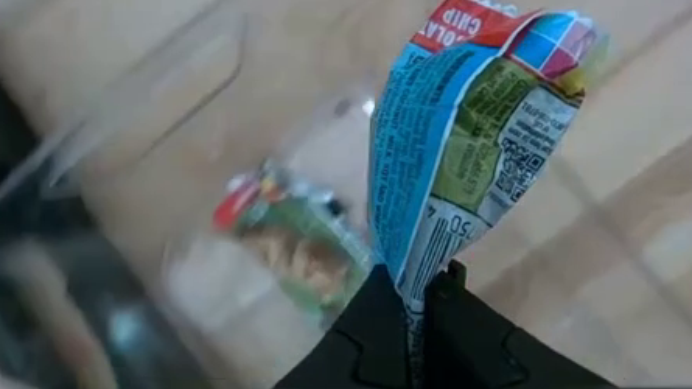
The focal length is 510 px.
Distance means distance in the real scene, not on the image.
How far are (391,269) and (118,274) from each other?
0.218m

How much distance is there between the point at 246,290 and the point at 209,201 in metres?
0.049

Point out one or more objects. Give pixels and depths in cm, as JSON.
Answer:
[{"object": "bar wrappers", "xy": [476, 125], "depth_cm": 8.9}]

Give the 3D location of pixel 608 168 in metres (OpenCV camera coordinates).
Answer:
(0.122, -0.012, 0.231)

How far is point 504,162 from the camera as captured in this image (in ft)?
0.299

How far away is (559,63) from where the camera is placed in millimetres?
89

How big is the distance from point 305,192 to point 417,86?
15.8 cm

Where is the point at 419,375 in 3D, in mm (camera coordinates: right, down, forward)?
(13, 32, 90)

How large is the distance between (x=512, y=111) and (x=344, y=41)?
0.172 m

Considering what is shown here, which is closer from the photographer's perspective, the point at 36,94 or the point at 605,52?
the point at 605,52

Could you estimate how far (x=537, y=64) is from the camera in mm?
89

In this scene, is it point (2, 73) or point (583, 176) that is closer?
point (583, 176)

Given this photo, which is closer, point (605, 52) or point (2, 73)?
point (605, 52)

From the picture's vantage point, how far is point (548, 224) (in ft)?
0.774

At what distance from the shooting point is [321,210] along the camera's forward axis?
0.240 meters

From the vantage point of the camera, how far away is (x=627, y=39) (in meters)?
0.229

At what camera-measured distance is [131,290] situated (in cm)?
26.6

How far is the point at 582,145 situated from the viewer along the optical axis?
233 mm
